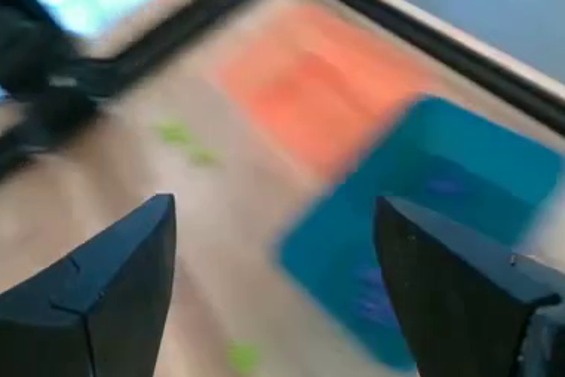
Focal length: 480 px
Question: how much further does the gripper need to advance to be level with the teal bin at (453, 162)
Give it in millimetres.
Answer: 282 millimetres

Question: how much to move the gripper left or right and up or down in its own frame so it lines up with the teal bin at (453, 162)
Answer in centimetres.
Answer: right: 17.6 centimetres / down: 11.6 centimetres

